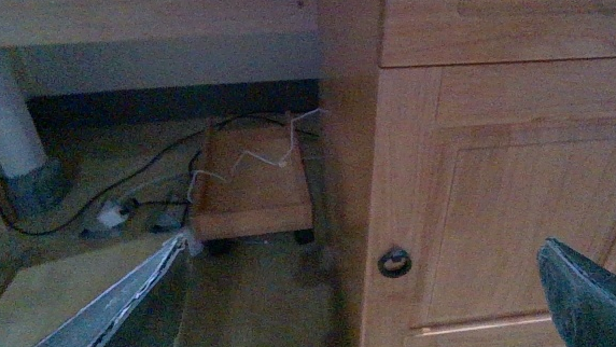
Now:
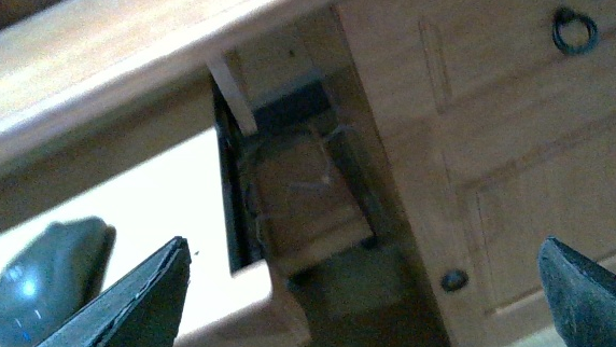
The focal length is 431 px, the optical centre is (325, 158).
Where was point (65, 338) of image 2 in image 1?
on the gripper
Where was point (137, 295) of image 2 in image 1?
on the gripper
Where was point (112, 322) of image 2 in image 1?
on the gripper
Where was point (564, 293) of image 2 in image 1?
on the gripper
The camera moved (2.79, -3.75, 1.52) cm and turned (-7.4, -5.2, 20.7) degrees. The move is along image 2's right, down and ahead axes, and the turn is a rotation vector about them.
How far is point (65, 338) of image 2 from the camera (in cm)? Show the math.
In image 1: it moves with the camera, so can't triangulate
Estimated depth ≈ 6.7 cm
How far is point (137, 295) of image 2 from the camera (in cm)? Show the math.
In image 1: it moves with the camera, so can't triangulate
Estimated depth ≈ 7.7 cm
